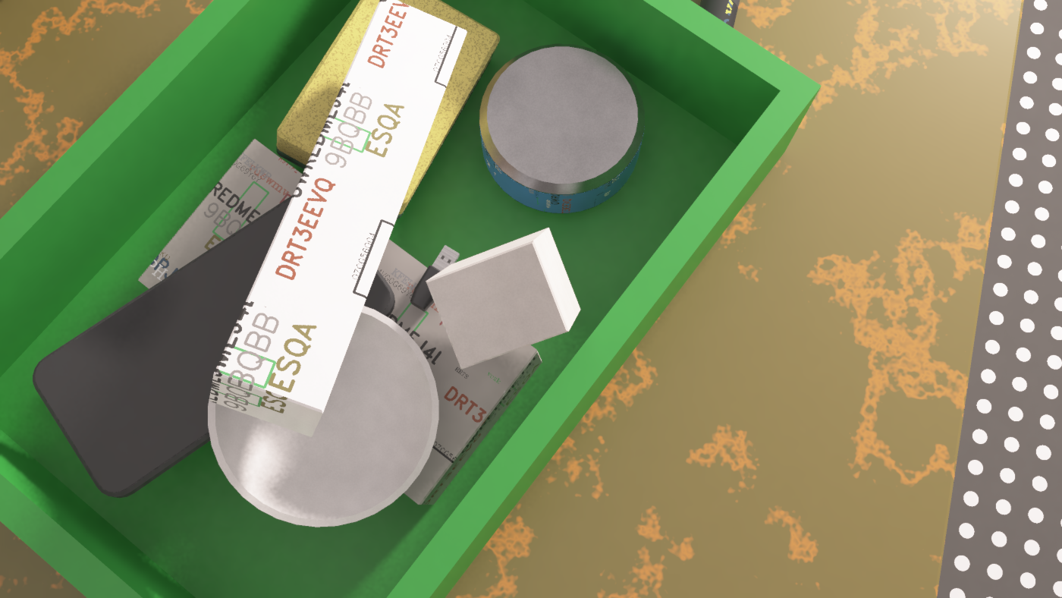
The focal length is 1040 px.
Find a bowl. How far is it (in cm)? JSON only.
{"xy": [348, 440], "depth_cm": 47.3}
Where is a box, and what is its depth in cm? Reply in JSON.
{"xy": [338, 223], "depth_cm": 43.0}
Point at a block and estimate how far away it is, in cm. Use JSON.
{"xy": [504, 298], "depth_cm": 42.9}
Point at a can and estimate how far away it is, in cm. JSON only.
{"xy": [561, 127], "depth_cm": 52.7}
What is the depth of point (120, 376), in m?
0.470
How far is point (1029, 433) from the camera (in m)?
1.324
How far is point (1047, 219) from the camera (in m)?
1.406
